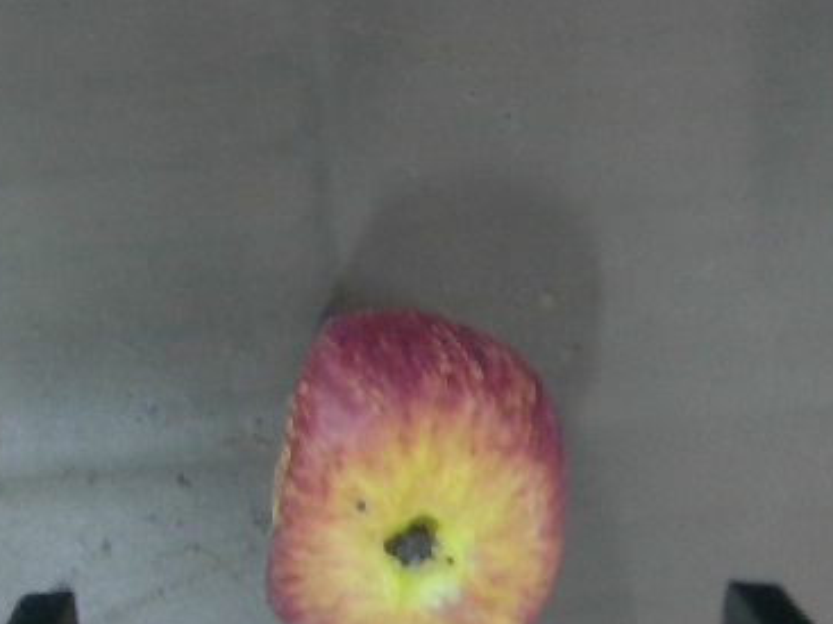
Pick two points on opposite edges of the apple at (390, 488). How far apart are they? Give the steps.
Real span ≈ 5.3 cm
Edge pixels: (276, 480), (561, 501)
Apparent span = √((561 - 276)² + (501 - 480)²) = 286 px
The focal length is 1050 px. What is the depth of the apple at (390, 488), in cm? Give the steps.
Depth = focal length × real span / apparent span = 1050 × 5.3 / 286 = 19.5 cm
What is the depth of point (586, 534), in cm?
25.0
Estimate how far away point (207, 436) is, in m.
0.246
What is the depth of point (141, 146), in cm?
23.7
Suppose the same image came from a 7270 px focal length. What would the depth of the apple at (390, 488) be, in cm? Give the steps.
Depth = focal length × real span / apparent span = 7270 × 5.3 / 286 = 134.7 cm
